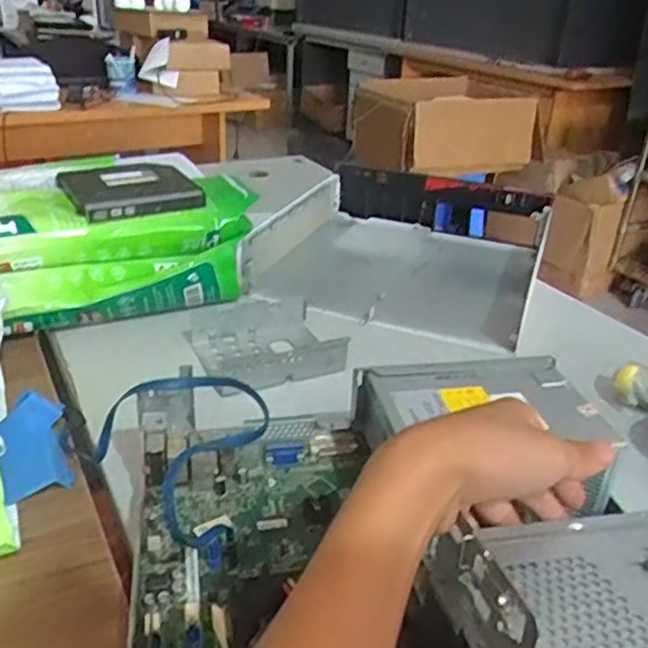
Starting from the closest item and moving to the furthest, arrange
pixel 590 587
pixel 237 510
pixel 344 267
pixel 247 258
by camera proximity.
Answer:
1. pixel 590 587
2. pixel 237 510
3. pixel 247 258
4. pixel 344 267

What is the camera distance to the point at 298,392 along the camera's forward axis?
0.640m

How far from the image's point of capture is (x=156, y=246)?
73.1 centimetres

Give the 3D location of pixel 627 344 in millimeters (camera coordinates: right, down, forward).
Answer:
(372, 25, 804)

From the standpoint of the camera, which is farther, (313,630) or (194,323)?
(194,323)

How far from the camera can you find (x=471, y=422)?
299mm

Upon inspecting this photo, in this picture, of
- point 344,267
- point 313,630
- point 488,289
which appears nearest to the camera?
point 313,630

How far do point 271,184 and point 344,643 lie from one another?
44.47 inches

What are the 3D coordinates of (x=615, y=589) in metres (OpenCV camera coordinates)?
(0.147, 0.134, 0.330)

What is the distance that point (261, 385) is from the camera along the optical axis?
630 mm

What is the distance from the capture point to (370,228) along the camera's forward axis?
1.054m

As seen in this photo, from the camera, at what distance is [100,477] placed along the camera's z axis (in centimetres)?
52.4

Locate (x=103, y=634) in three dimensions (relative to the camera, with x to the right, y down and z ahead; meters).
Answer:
(-0.129, 0.182, 0.384)

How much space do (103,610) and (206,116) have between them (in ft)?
6.359

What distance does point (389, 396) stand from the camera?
1.536 feet

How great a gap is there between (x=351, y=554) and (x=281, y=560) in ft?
0.688

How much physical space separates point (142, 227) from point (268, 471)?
0.341 metres

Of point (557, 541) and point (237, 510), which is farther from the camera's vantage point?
point (237, 510)

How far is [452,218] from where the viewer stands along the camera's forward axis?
1.075 m

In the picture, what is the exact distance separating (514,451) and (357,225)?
0.795 meters

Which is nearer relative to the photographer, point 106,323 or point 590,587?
point 590,587

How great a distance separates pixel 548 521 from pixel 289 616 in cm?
21.4

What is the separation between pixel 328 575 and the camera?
0.230 meters
